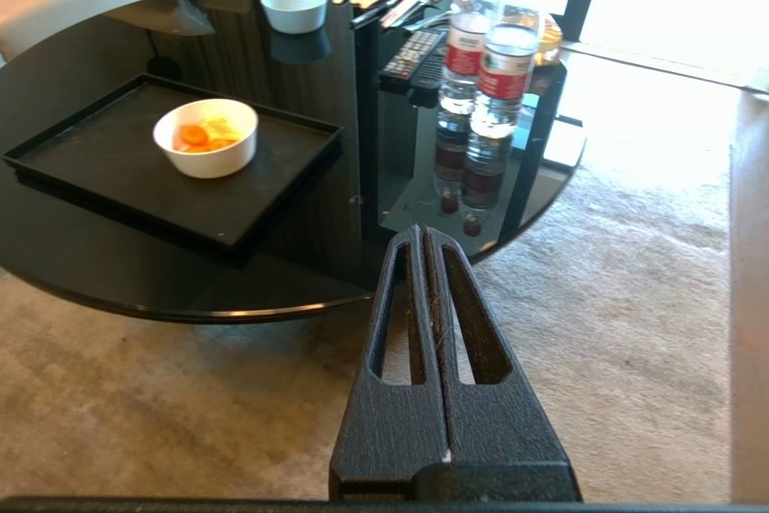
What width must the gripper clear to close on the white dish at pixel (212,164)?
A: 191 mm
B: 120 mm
B
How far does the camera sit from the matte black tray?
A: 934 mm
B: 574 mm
B
